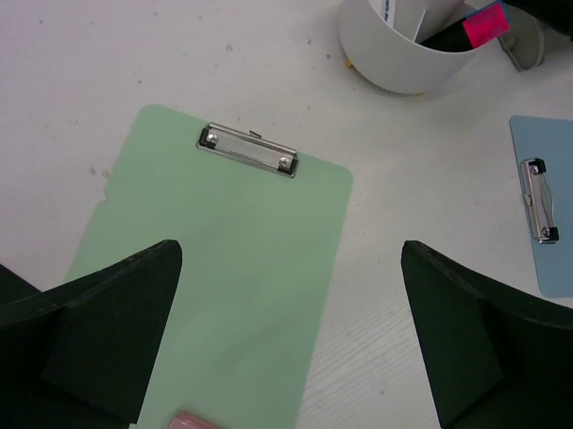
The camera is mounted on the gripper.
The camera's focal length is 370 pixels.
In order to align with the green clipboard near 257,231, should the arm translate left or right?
left
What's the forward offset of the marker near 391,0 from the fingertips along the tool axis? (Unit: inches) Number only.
11.1
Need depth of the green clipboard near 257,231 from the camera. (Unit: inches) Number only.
13.6
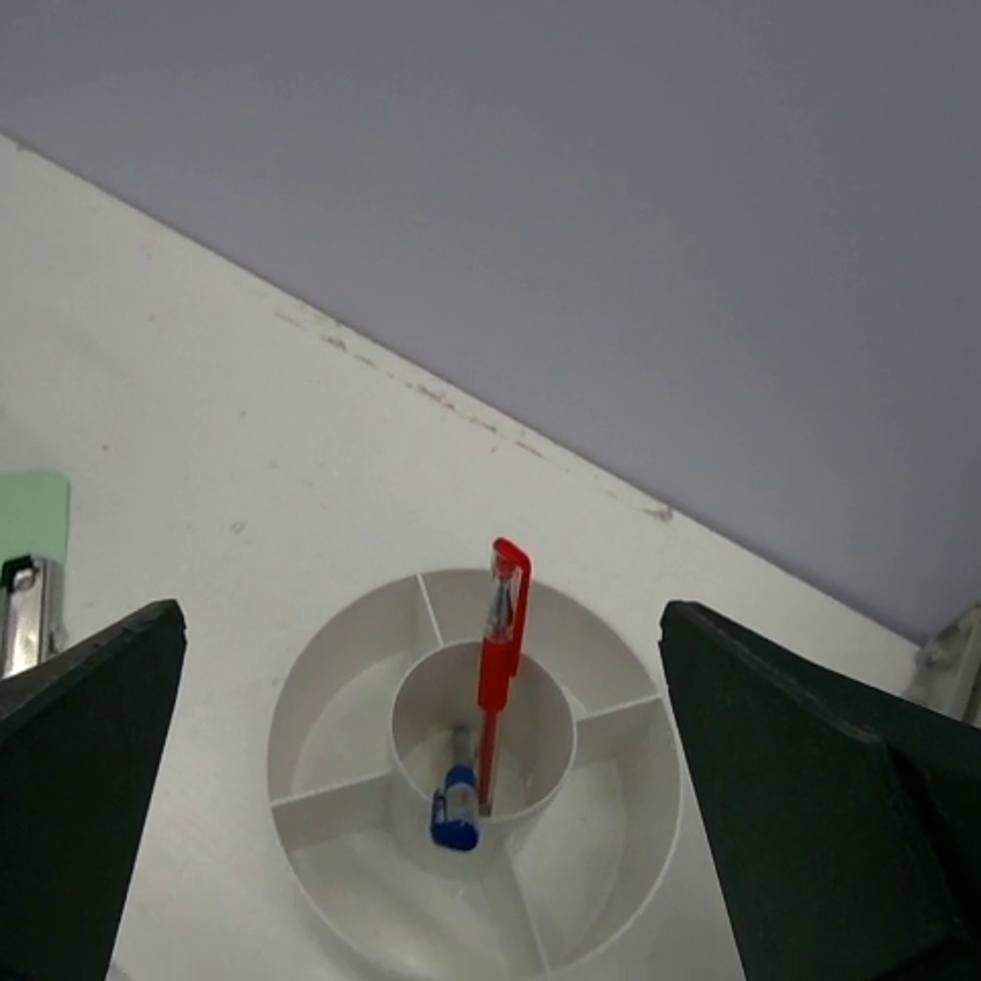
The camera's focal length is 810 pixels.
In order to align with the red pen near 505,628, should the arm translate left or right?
right
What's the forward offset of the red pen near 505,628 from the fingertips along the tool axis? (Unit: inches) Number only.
2.5
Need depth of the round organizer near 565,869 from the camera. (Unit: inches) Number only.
13.0
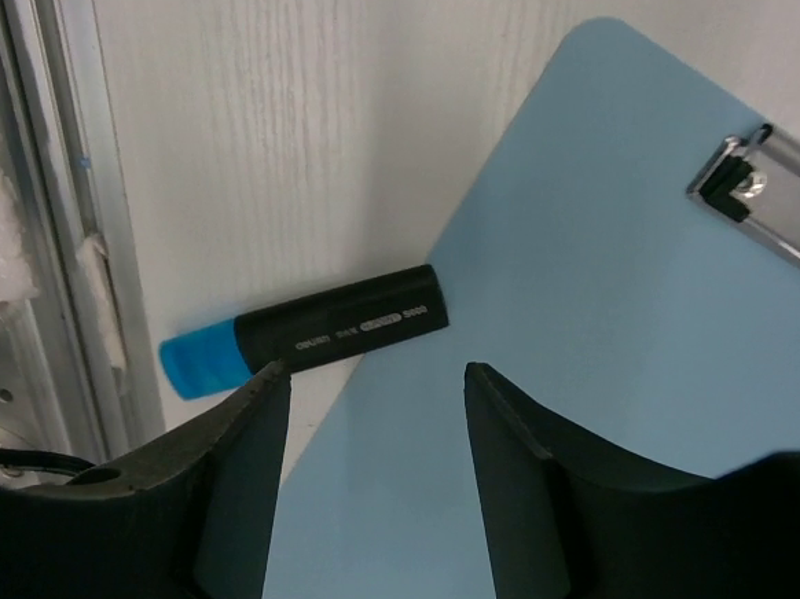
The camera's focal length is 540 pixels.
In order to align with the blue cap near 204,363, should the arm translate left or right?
left
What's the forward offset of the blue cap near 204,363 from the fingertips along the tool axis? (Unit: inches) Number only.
1.1
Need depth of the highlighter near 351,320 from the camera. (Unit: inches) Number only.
7.3
